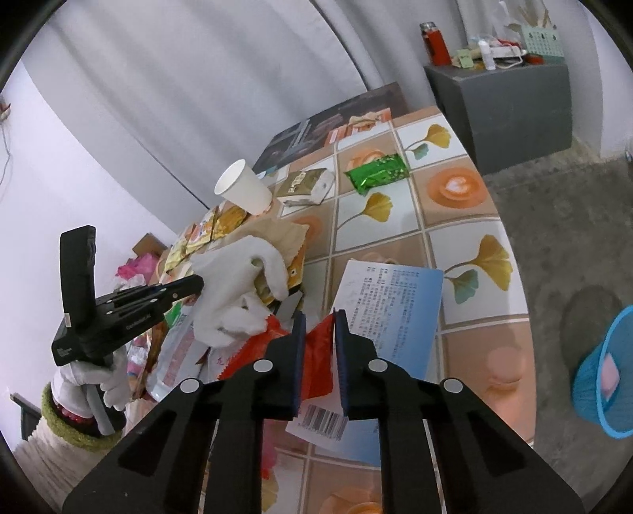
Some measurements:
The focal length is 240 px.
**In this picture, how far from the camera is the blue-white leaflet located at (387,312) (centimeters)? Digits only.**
14.4

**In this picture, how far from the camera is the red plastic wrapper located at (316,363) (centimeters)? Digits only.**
12.1

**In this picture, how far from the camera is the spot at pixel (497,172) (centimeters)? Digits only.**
64.9

